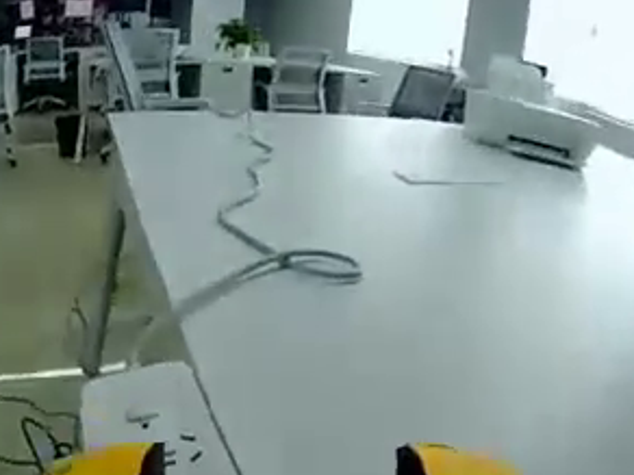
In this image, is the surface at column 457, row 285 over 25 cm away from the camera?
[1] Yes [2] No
[1] Yes
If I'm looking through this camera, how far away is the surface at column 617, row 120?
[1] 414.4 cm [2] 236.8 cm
[2] 236.8 cm
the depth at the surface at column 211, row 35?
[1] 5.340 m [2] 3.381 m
[1] 5.340 m
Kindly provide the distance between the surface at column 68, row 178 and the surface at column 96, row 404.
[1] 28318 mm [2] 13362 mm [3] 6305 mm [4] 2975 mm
[4] 2975 mm
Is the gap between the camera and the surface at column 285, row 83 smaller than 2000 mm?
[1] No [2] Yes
[1] No
